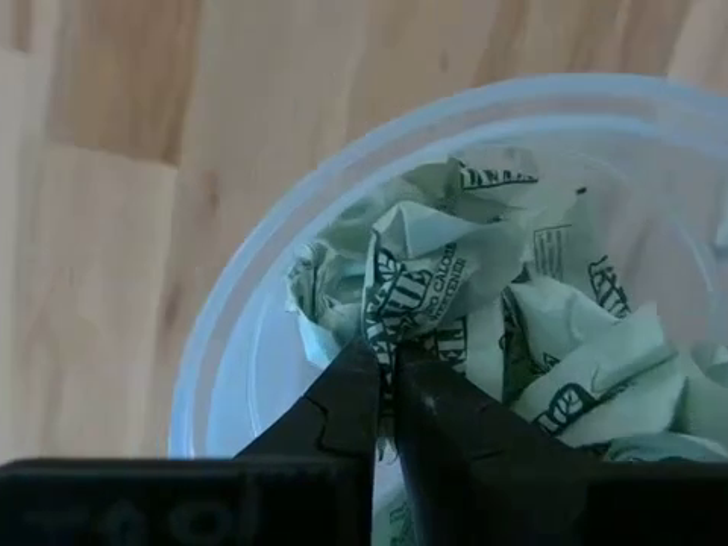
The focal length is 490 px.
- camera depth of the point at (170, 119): 136 millimeters.
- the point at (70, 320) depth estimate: 146 millimeters.
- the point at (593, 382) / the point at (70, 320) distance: 143 millimeters.
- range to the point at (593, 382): 96 millimeters.
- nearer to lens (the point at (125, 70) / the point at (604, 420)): The point at (604, 420).
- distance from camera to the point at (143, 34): 131 millimeters.
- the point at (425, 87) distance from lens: 140 millimeters.
